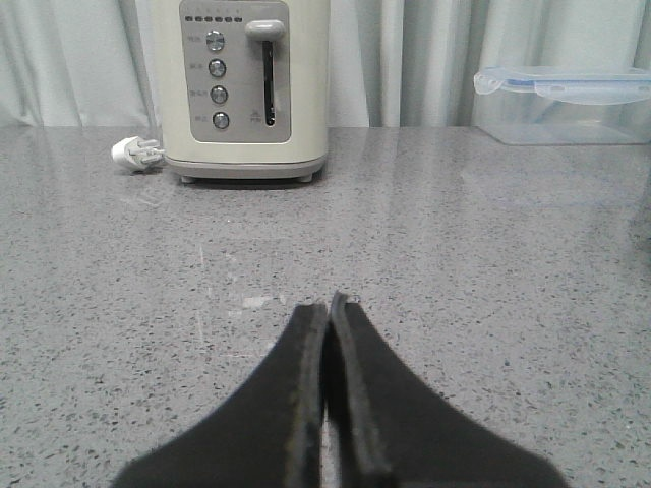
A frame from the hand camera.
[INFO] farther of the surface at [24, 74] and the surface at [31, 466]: the surface at [24, 74]
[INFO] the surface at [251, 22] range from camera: 14.7 inches
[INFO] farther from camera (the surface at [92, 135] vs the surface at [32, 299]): the surface at [92, 135]
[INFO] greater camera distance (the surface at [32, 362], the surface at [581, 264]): the surface at [581, 264]
